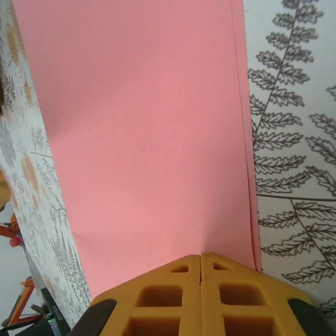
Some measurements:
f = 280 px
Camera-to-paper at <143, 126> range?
3.9 in.
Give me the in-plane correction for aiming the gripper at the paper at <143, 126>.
Left 0.8 in, up 1.6 in.
